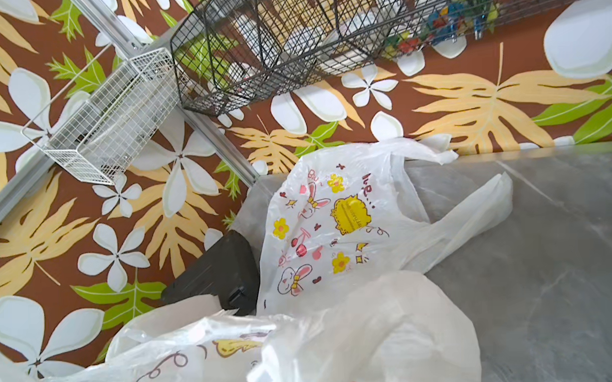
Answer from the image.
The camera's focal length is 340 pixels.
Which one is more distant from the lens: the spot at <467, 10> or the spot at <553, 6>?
spot at <553, 6>

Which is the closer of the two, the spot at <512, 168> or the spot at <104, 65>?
spot at <512, 168>

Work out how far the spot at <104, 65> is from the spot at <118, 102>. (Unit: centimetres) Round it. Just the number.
9

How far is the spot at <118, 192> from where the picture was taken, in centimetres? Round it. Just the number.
75

